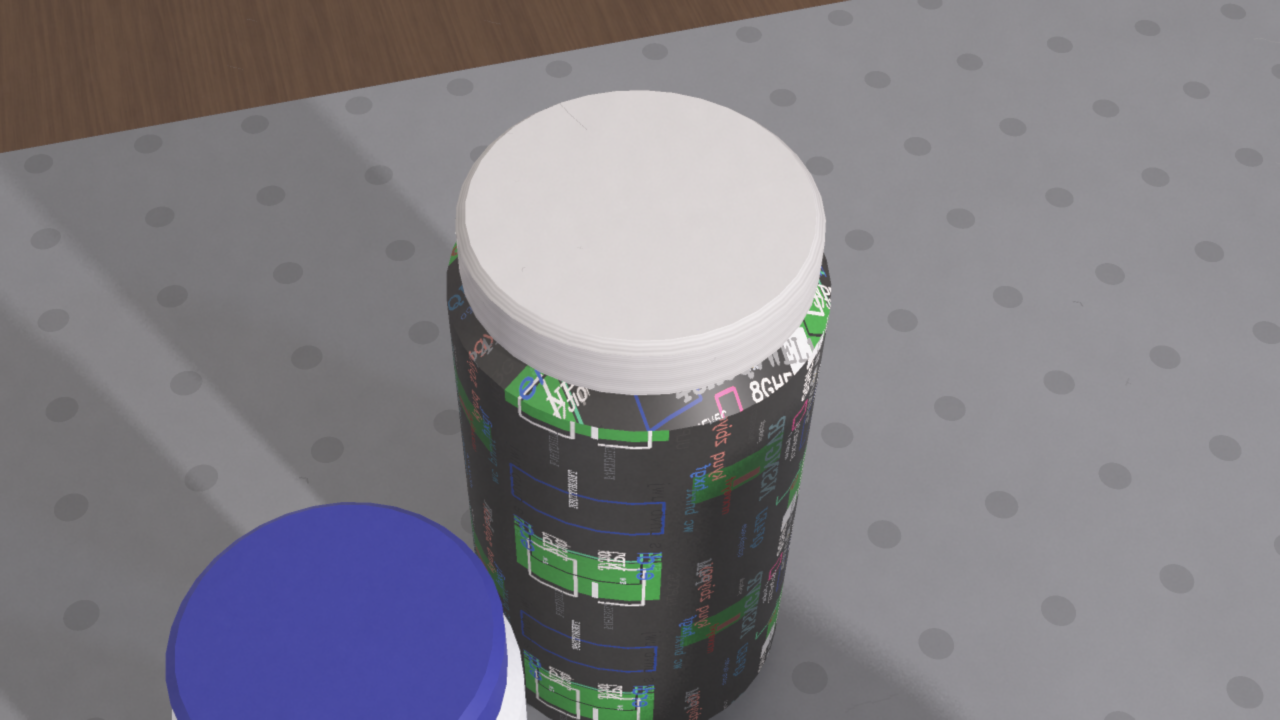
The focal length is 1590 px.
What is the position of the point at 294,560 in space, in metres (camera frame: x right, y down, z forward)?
(-0.063, 0.036, 0.289)

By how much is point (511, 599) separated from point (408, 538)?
0.243 feet

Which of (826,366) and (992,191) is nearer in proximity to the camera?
(826,366)

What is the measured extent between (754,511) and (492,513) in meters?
0.06

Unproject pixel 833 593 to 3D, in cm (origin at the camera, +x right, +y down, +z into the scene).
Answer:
(5.2, 6.2, 42.5)

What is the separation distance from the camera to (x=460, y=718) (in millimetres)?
270

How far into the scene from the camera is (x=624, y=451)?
0.30 m

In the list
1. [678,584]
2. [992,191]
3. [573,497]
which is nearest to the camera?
[573,497]

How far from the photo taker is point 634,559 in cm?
32.7

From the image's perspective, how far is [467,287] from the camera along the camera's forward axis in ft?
0.98

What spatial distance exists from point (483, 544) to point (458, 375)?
0.05m

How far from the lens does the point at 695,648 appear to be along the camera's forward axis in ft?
1.19

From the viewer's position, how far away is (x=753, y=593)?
1.181ft

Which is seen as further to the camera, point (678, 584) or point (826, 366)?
point (826, 366)

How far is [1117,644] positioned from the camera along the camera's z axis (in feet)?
1.37

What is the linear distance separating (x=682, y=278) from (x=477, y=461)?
69mm

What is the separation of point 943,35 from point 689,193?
0.30 m

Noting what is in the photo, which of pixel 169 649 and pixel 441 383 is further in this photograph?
pixel 441 383

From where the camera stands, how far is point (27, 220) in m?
0.51

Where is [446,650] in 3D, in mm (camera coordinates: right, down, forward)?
(-34, 51, 278)

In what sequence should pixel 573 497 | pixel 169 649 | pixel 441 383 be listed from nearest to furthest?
pixel 169 649, pixel 573 497, pixel 441 383

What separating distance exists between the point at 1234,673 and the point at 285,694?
10.13 inches

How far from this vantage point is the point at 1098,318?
1.605ft
